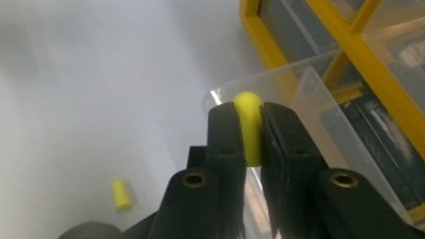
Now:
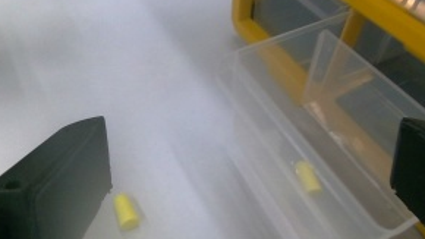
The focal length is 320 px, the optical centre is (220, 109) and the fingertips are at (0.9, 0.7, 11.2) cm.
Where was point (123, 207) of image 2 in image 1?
[119, 191]
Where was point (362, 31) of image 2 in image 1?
[347, 68]
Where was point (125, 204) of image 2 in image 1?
[120, 188]
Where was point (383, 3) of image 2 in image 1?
[366, 53]
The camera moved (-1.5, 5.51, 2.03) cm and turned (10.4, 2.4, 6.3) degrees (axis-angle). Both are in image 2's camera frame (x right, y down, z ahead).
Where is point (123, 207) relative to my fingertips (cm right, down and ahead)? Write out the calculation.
Match in image 1: (119, 191)
Lens distortion: small
With the camera's turn undone = (119, 191) rotated by (-10.4, -2.4, -6.3) degrees = (110, 271)
Disparity in y = 271 - 207 = 64 px
Pixels from centre = 271 - 109 = 162 px
Depth = (focal length * move down - pixels from centre * move ahead) / disparity = (320 * 5.51 - 162 * 2.03) / 64 = (1763.2 - 328.86) / 64 = 1434.34 / 64 = 22.4 cm
Right of the camera = (x - centre x) * depth / focal length = (123 - 220) * 22.4 / 320 = -6.8 cm
Down from the camera = (y - centre y) * depth / focal length = (207 - 109) * 22.4 / 320 = 6.9 cm
From the fingertips = (right, down, depth) - fingertips = (-6.8, 6.9, 22.4) - (0.9, 0.7, 11.2) = (-7.7, 6.2, 11.2) cm
Between the fingers? no
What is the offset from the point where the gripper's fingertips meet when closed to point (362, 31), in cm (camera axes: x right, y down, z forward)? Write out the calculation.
Match in image 1: (347, 68)
Lens distortion: small
With the camera's turn undone = (347, 68) rotated by (-10.4, -2.4, -6.3) degrees = (329, 114)
Disparity in y = 114 - 31 = 83 px
Pixels from centre = 114 - 109 = 5 px
Depth = (focal length * move down - pixels from centre * move ahead) / disparity = (320 * 5.51 - 5 * 2.03) / 83 = (1763.2 - 10.15) / 83 = 1753.05 / 83 = 21.1 cm
Right of the camera = (x - centre x) * depth / focal length = (362 - 220) * 21.1 / 320 = 9.4 cm
Down from the camera = (y - centre y) * depth / focal length = (31 - 109) * 21.1 / 320 = -5.1 cm
From the fingertips = (right, down, depth) - fingertips = (9.4, -5.1, 21.1) - (0.9, 0.7, 11.2) = (8.5, -5.8, 9.9) cm
Between the fingers? no
